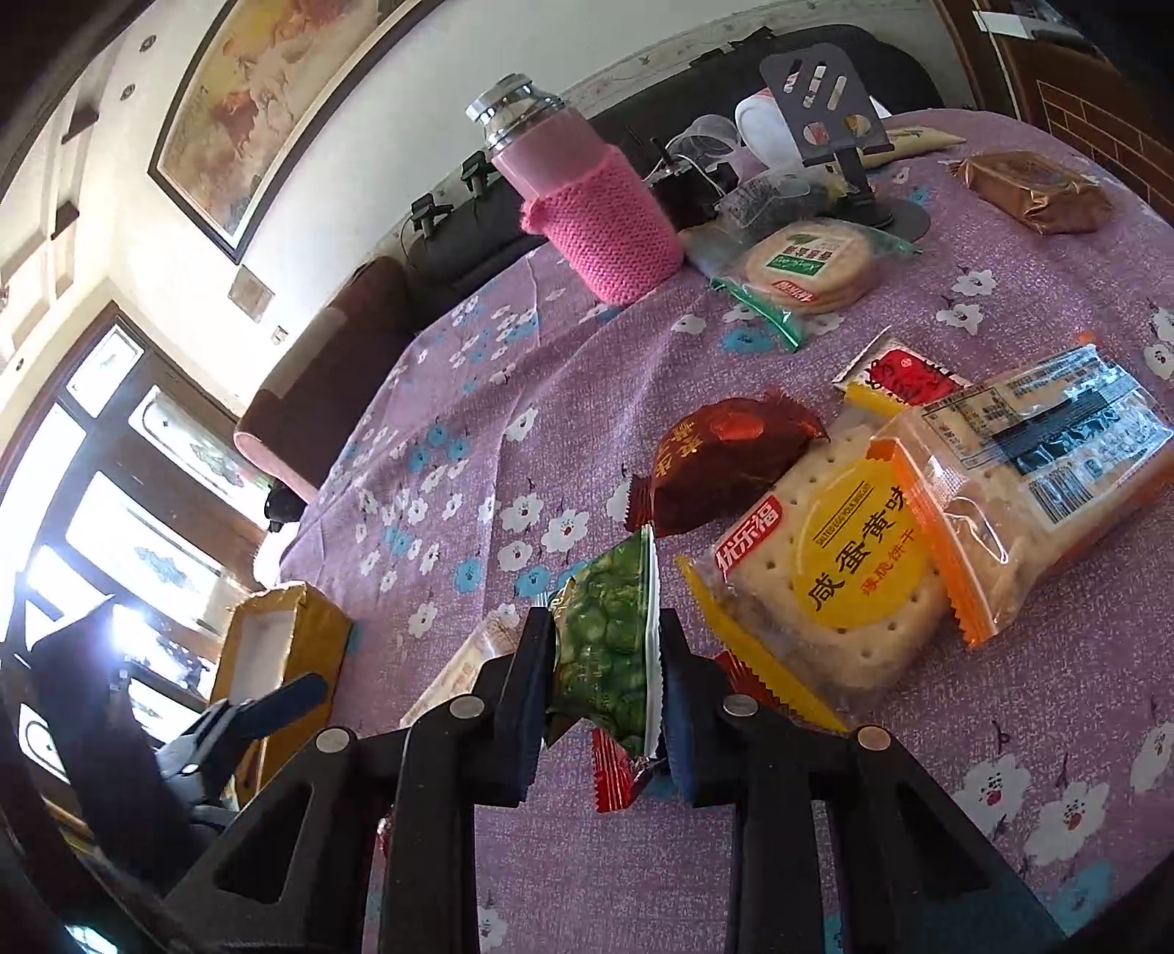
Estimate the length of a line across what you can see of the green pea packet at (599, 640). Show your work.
True span: about 2.5 cm
Opposite edges: (557, 639), (658, 642)
Span in pixels = sqrt((658 - 557)^2 + (642 - 639)^2) = 101 px
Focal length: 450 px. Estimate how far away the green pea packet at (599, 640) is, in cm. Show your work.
Depth = focal length * true span / span in pixels = 450 * 2.5 / 101 = 11.1 cm
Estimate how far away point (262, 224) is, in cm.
137.5
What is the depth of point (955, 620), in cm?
9.6
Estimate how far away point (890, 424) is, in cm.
10.9
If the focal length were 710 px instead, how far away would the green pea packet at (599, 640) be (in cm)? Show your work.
Depth = focal length * true span / span in pixels = 710 * 2.5 / 101 = 17.6 cm
